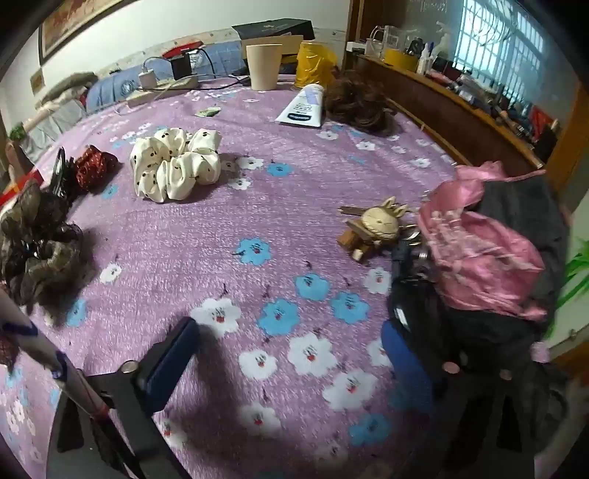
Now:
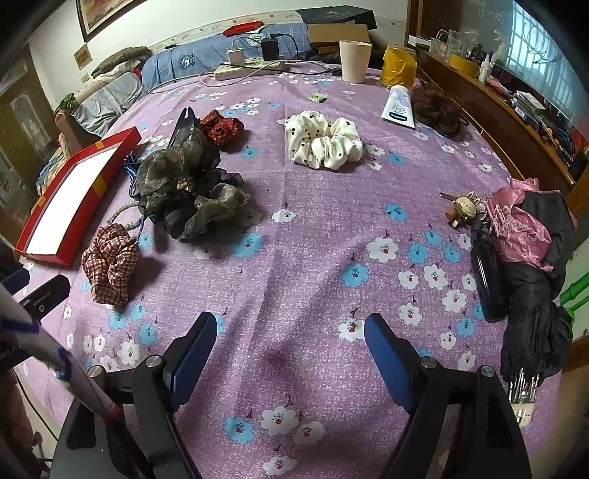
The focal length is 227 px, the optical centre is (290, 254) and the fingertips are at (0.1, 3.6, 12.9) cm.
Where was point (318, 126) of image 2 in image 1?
[172, 146]
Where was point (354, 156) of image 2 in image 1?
[206, 176]
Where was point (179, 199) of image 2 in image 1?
[18, 263]
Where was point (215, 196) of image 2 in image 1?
[47, 257]
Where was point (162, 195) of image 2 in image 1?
[6, 260]
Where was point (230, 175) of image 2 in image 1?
[68, 228]
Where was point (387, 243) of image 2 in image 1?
[222, 306]
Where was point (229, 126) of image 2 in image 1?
[96, 163]
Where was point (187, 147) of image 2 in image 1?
[23, 204]
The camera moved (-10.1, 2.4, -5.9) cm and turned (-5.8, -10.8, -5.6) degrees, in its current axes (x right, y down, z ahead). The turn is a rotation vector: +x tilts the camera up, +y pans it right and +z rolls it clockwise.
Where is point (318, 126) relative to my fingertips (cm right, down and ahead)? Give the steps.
Same point in image 1: (172, 146)
Lens distortion: too large to triangulate
Estimated depth ~ 24.1 cm
Right of the camera ~ 3.4 cm
Down from the camera ~ -15.4 cm
From the fingertips = (right, down, depth) - fingertips = (3.4, -15.4, 24.1) - (0.1, 3.6, 12.9) = (3.3, -19.0, 11.2) cm
If I closed now, would that point be between the fingertips? no
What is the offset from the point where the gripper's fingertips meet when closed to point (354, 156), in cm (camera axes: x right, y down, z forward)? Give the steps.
Same point in image 1: (206, 176)
Lens distortion: too large to triangulate
Estimated depth ~ 23.2 cm
Right of the camera ~ 7.2 cm
Down from the camera ~ -11.1 cm
From the fingertips = (right, down, depth) - fingertips = (7.2, -11.1, 23.2) - (0.1, 3.6, 12.9) = (7.1, -14.7, 10.3) cm
If I closed now, would that point be between the fingertips? no
